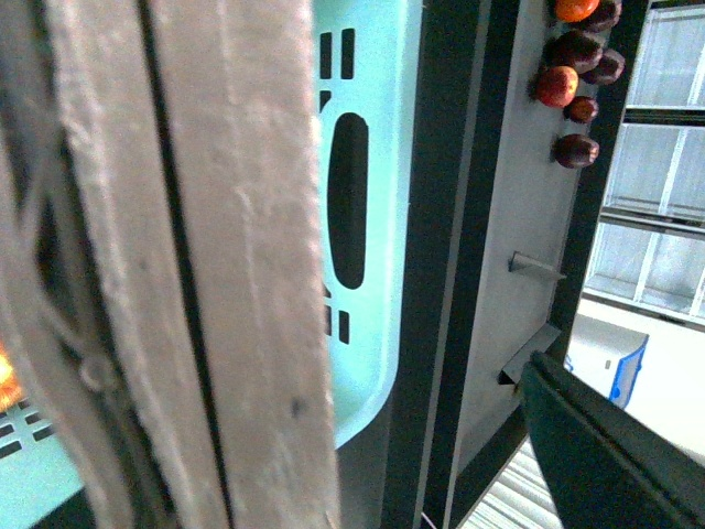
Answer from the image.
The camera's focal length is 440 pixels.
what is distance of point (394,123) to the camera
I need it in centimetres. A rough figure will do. 23 centimetres.
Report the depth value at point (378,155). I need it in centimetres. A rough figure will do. 24 centimetres.
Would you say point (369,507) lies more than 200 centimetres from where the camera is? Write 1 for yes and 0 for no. 0
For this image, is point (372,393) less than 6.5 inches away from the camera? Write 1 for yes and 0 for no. 0
